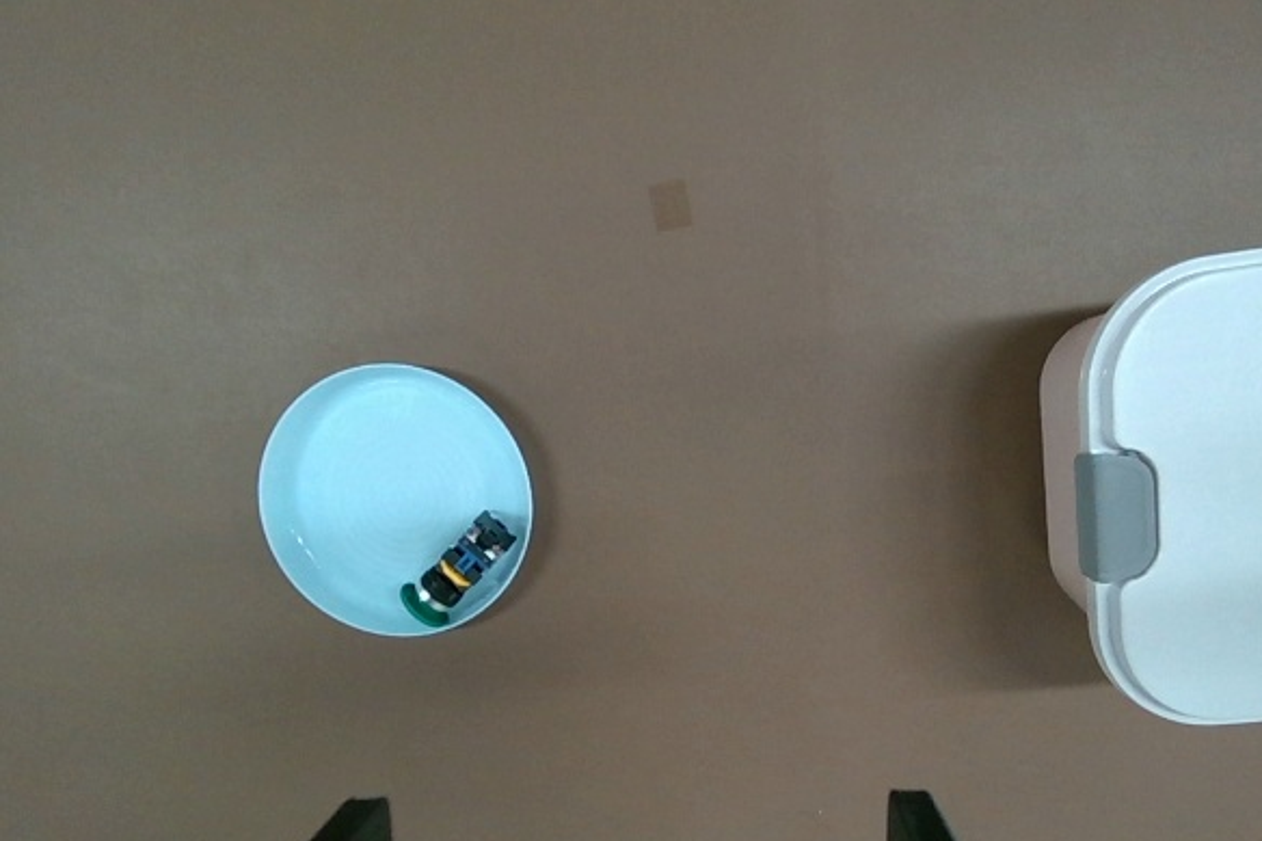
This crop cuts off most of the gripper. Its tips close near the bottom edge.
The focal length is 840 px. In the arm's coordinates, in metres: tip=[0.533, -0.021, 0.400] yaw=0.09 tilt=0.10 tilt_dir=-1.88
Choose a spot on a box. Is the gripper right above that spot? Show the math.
Box: pixel (1232, 502)
Going straight down, the gripper lands at: (705, 477)
Gap right in the image ~ 0.264 m
Gap up in the image ~ 0.006 m, after correcting for the viewing angle (in raw pixels, the point is below the landing spot)
Image right, in the arm's axes = (cos(yaw), sin(yaw)) = (cos(0.09), sin(0.09)) = (0.996, 0.090)
Image up, in the arm's axes = (-sin(yaw), cos(yaw)) = (-0.090, 0.996)
Move = gap right * image right + gap up * image up = 0.264 * (0.996, 0.090) + 0.006 * (-0.090, 0.996) = (0.262, 0.030) m
Goal = tip + move = (0.533, -0.021) + (0.262, 0.030) = (0.795, 0.009) m
Length of the move = sqrt(0.262**2 + 0.030**2) = 0.264 m
Lined up (within 0.02 m)? 0.264 >= 0.02, so no
